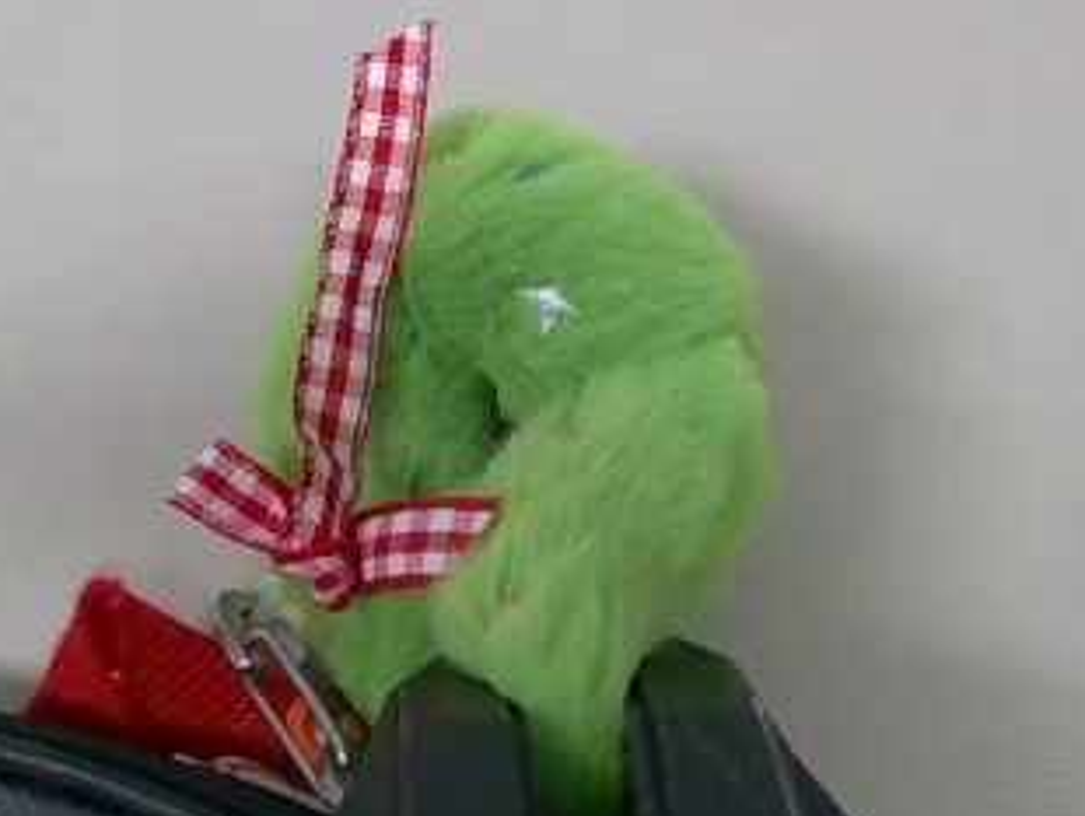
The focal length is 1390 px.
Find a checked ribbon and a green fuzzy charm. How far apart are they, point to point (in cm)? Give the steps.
Checked ribbon: at (306, 523), depth: about 10.2 cm
Green fuzzy charm: at (572, 344), depth: about 9.8 cm
Gap in the image plane: about 2.3 cm
Depth gap = 10.2 - 9.8 = 0.4 cm
Total distance = sqrt(gap in the image plane^2 + depth gap^2) = sqrt(2.3^2 + 0.4^2) = 2.3 cm
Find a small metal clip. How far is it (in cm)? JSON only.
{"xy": [292, 688], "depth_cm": 10.6}
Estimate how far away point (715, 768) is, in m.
0.073
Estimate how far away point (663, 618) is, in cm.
8.8
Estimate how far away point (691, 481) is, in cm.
8.9
